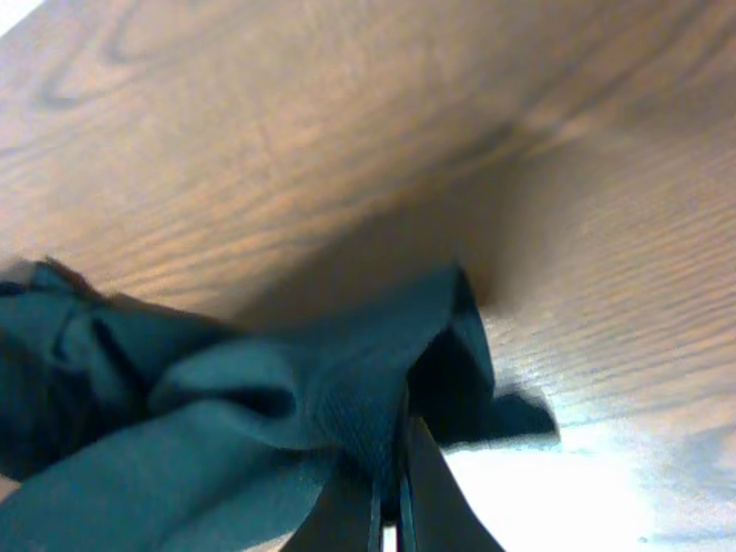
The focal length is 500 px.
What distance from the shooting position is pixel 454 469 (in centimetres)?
31.5

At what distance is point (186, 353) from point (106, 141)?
0.682 feet

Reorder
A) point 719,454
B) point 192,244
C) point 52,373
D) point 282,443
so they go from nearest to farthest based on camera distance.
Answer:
point 719,454
point 282,443
point 192,244
point 52,373

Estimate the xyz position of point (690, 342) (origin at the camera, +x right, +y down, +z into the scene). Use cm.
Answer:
(17.6, 3.6, 26.3)

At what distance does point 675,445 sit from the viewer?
0.870 feet

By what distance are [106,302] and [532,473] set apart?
0.373 m

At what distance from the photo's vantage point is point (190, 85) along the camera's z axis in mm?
409

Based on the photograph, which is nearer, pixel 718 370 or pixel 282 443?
pixel 718 370

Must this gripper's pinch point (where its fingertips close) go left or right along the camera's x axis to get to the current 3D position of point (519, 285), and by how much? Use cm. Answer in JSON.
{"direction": "right", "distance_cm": 8.9}

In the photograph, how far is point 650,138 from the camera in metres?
0.273

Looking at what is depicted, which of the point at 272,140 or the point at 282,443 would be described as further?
the point at 272,140

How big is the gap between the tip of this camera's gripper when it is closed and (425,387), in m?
0.223

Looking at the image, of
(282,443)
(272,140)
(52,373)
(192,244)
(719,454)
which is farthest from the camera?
(52,373)

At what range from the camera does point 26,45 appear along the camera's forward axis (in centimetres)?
49.7

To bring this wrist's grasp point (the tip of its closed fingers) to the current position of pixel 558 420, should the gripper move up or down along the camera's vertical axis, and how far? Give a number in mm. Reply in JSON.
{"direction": "down", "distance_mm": 51}

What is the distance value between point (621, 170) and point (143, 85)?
15.15 inches

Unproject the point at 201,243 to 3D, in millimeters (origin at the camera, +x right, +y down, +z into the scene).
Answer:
(-132, -26, 402)

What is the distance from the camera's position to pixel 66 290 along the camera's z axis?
45.5 cm

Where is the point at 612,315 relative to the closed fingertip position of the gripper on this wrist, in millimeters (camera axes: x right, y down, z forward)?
(137, -12, 184)

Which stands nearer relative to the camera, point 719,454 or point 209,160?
point 719,454

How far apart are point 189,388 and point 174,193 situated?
0.521ft

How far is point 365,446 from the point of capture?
0.078m

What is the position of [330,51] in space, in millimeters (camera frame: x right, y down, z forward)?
(-27, -161, 357)

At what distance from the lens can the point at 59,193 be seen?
472 mm

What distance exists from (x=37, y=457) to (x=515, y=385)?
426mm

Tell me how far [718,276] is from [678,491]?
11.9 cm

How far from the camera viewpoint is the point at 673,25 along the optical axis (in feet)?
0.881
